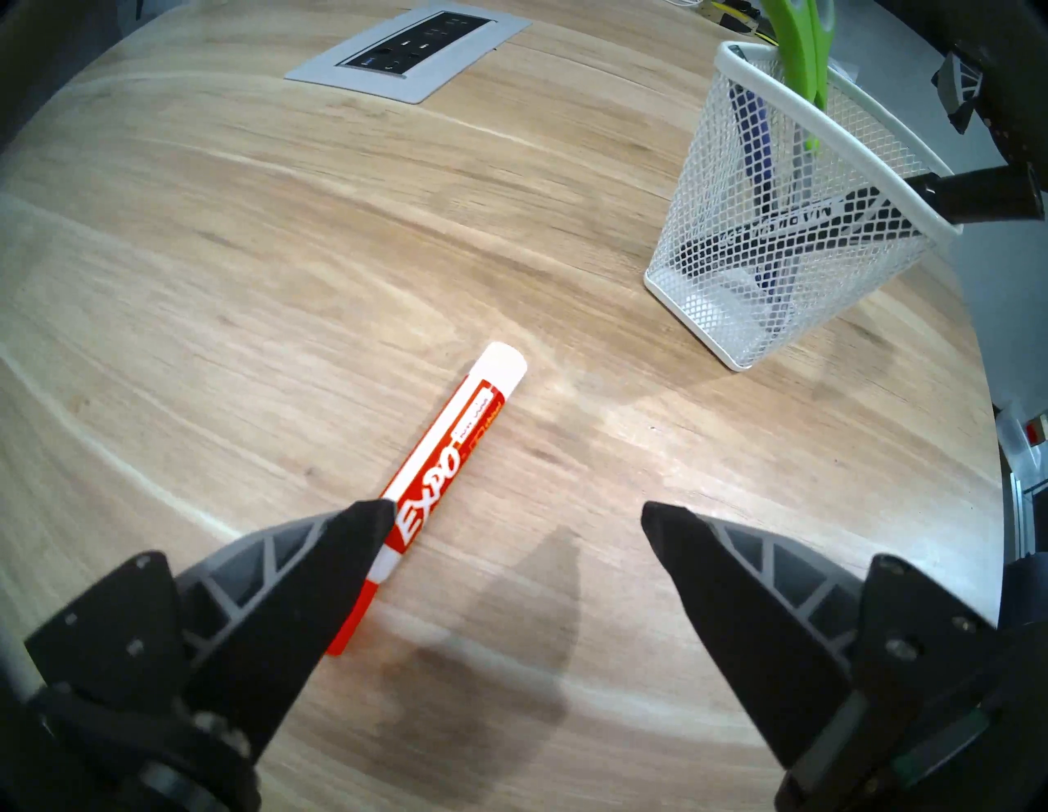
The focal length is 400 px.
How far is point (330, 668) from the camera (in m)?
0.111
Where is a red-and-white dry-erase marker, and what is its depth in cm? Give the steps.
Pixel: (445, 446)
Opposite edges: (391, 481), (433, 509)
Span in pixels = sqrt((433 - 391)**2 + (509 - 481)**2) = 50 px
Real span ~ 1.6 cm
Distance from the camera = focal length * real span / span in pixels = 400 * 1.6 / 50 = 12.8 cm
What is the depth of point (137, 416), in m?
0.132
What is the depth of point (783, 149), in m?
0.108
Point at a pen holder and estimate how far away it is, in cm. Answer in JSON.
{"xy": [795, 213], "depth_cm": 11.9}
